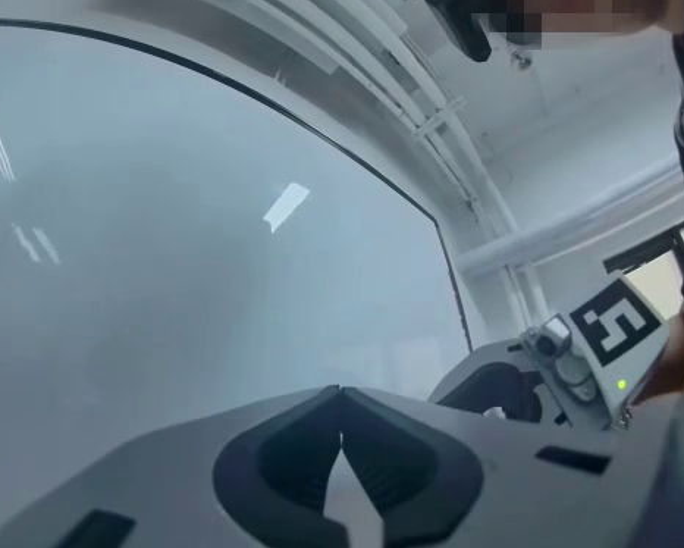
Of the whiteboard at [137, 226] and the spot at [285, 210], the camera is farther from the spot at [285, 210].
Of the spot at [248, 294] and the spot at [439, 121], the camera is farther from the spot at [439, 121].
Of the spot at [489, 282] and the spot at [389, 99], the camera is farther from the spot at [489, 282].
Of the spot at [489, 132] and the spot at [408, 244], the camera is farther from the spot at [489, 132].
